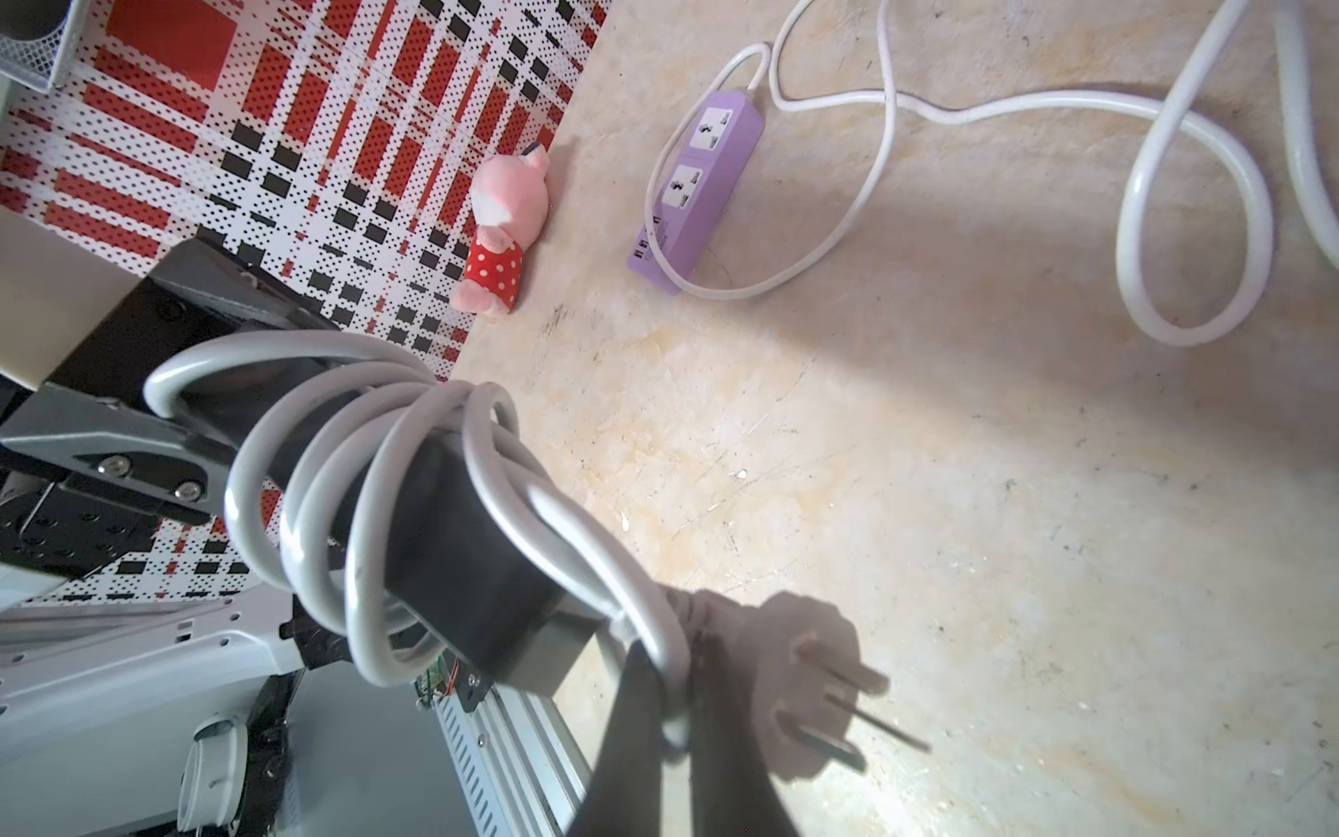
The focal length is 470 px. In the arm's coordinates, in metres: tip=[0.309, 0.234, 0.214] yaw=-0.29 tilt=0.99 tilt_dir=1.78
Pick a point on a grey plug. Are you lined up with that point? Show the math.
Grey plug: at (798, 653)
Where the gripper would land, going straight down: (908, 632)
Offset right in the image ≈ 0.025 m (measured in the arm's xy plane; from this camera angle, the point appears left of the landing spot)
Offset up in the image ≈ 0.006 m (measured in the arm's xy plane; from this camera angle, the point appears below the landing spot)
Image right, in the arm's axes = (cos(yaw), sin(yaw)) = (cos(-0.29), sin(-0.29)) = (0.958, -0.286)
Image up, in the arm's axes = (-sin(yaw), cos(yaw)) = (0.286, 0.958)
Move = offset right × image right + offset up × image up = 0.025 × (0.958, -0.286) + 0.006 × (0.286, 0.958) = (0.026, -0.001) m
New position = tip + move = (0.309, 0.234) + (0.026, -0.001) = (0.335, 0.233) m
Distance to move = √(0.026² + (-0.001)²) = 0.026 m
Lined up (within 0.02 m)? 0.026 ≥ 0.02, so no
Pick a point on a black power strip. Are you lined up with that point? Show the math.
Black power strip: at (464, 535)
Where the gripper would land, going straight down: (908, 632)
Offset right in the image ≈ -0.038 m
Offset up in the image ≈ 0.026 m
Image right, in the arm's axes = (cos(yaw), sin(yaw)) = (cos(-0.29), sin(-0.29)) = (0.958, -0.286)
Image up, in the arm's axes = (-sin(yaw), cos(yaw)) = (0.286, 0.958)
Move = offset right × image right + offset up × image up = -0.038 × (0.958, -0.286) + 0.026 × (0.286, 0.958) = (-0.029, 0.036) m
New position = tip + move = (0.309, 0.234) + (-0.029, 0.036) = (0.280, 0.270) m
Distance to move = √((-0.029)² + 0.036²) = 0.046 m
Lined up (within 0.02 m)? 0.046 ≥ 0.02, so no
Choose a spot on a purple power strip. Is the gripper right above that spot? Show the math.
Purple power strip: at (694, 181)
Where the gripper would land, going straight down: (908, 632)
Offset right in the image ≈ -0.108 m
Offset up in the image ≈ 0.323 m
Image right, in the arm's axes = (cos(yaw), sin(yaw)) = (cos(-0.29), sin(-0.29)) = (0.958, -0.286)
Image up, in the arm's axes = (-sin(yaw), cos(yaw)) = (0.286, 0.958)
Move = offset right × image right + offset up × image up = -0.108 × (0.958, -0.286) + 0.323 × (0.286, 0.958) = (-0.011, 0.340) m
New position = tip + move = (0.309, 0.234) + (-0.011, 0.340) = (0.298, 0.574) m
Distance to move = √((-0.011)² + 0.340²) = 0.340 m
Lined up (within 0.02 m)? 0.340 ≥ 0.02, so no
